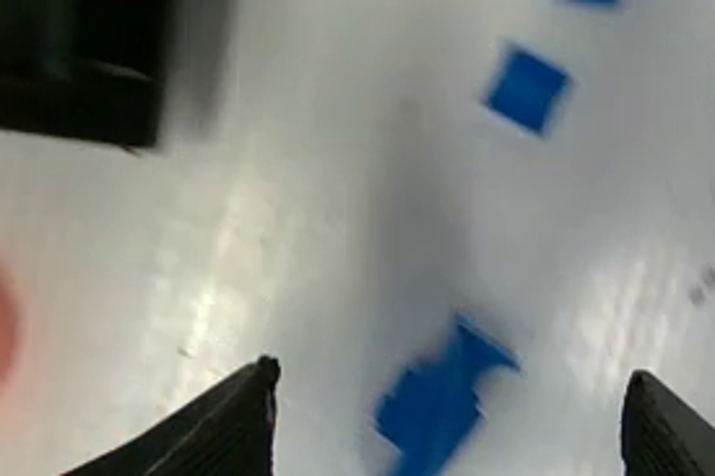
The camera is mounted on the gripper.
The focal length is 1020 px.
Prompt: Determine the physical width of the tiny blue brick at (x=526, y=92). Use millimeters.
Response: About 15 mm across.

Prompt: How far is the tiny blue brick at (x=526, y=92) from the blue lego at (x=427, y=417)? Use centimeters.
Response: About 7.9 cm, straight-line.

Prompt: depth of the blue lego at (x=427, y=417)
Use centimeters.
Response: Roughly 23.0 cm.

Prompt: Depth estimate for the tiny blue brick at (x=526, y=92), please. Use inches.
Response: Roughly 9.4 in.

